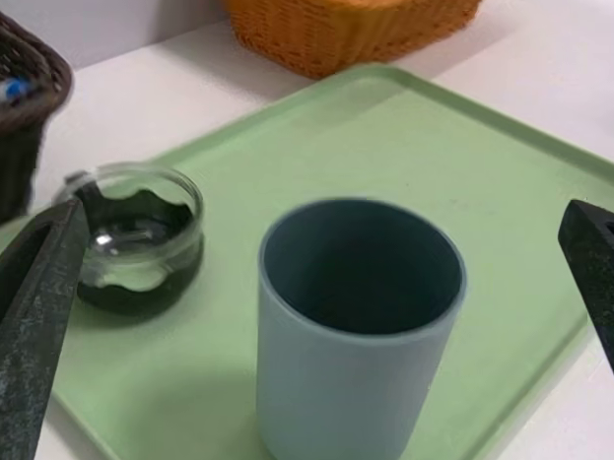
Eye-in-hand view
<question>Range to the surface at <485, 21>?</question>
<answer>0.640 m</answer>
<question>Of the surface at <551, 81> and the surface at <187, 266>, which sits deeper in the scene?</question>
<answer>the surface at <551, 81></answer>
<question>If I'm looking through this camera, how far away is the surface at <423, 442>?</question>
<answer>0.280 m</answer>
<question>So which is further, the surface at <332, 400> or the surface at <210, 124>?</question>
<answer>the surface at <210, 124></answer>
